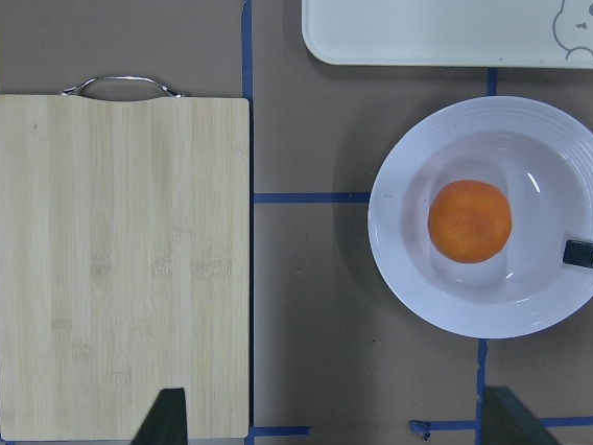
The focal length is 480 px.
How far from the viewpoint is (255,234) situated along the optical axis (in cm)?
47.5

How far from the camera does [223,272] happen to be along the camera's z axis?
462 mm

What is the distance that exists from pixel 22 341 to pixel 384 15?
1.519ft

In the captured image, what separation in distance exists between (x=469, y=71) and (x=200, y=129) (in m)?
0.267

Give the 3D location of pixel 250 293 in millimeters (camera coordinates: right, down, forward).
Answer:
(-46, 70, 480)

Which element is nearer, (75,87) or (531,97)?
(75,87)

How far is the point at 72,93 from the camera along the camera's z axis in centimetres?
44.8

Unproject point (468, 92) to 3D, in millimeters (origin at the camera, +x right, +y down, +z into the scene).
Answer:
(169, -128, 478)

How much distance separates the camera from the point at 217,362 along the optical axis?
46.8 cm

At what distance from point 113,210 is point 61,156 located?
6.8 cm

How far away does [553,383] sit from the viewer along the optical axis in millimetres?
507

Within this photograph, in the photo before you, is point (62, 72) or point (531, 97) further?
point (531, 97)

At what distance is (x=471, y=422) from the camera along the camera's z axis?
50.5cm

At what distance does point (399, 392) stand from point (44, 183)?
0.402 m

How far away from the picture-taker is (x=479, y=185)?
0.453 metres

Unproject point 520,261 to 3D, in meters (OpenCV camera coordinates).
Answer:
(0.226, 0.040, 0.488)

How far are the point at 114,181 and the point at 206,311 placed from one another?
5.89 inches

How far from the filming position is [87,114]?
44.0 cm

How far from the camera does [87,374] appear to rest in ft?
1.506

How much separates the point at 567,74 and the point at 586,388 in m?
0.326
